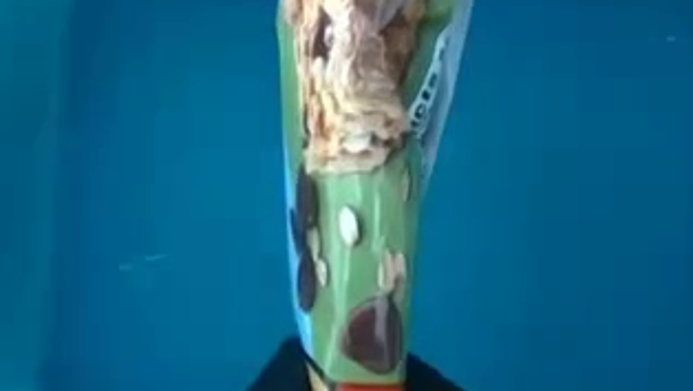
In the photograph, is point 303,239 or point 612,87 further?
point 612,87

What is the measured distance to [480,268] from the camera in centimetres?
20.8

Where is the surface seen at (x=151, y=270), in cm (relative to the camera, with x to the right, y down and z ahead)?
(-6.6, 2.5, 23.3)

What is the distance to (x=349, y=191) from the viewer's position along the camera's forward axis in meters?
0.075

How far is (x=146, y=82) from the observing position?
23.6 centimetres

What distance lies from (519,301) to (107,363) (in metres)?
0.135

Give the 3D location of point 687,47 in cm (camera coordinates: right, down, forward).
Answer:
(8.9, -3.9, 20.2)

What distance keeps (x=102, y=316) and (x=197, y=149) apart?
0.067m

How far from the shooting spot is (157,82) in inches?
9.26

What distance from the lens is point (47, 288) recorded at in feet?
0.793

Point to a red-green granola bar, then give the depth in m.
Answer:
[360, 74], 0.075 m

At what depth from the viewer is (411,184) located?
0.077m

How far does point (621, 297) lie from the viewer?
0.201 meters

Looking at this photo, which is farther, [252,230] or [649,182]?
[252,230]

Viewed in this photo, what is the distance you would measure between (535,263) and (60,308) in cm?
15.7

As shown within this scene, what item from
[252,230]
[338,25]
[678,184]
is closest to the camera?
[338,25]

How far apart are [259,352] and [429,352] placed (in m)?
0.053

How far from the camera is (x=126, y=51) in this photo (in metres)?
0.238
